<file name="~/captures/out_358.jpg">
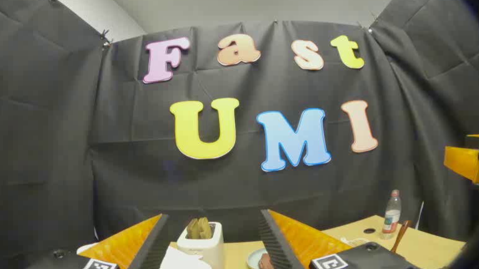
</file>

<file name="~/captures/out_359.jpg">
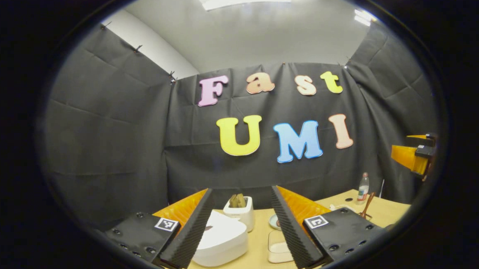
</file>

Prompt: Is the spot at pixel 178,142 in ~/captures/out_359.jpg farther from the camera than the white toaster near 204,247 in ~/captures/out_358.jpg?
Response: yes

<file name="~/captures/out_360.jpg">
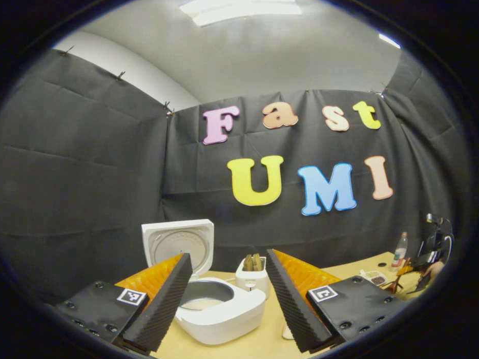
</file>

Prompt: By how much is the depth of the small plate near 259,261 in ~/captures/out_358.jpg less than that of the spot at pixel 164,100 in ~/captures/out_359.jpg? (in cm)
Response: 56.6 centimetres

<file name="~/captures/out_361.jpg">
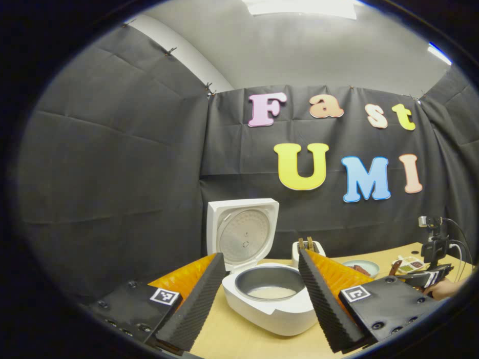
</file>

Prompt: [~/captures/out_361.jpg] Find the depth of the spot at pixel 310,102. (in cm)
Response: 99.5 centimetres

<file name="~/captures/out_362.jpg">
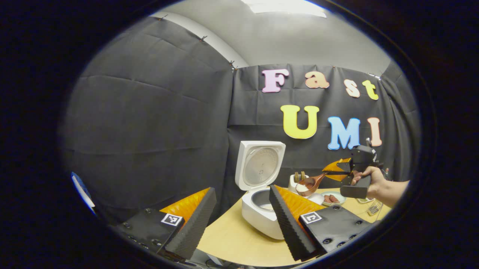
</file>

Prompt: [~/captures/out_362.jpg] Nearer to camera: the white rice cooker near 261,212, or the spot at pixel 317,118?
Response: the white rice cooker near 261,212

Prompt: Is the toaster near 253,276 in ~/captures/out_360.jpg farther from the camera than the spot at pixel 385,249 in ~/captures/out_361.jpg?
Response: no

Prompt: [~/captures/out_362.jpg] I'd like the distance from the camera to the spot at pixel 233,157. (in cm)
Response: 112.8 centimetres

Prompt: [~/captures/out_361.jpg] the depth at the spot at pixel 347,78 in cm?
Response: 172.5 centimetres

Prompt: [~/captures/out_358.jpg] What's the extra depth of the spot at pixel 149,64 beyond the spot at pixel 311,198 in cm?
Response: 24.8 centimetres

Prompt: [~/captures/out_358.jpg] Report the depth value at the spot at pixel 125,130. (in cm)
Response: 96.6 centimetres

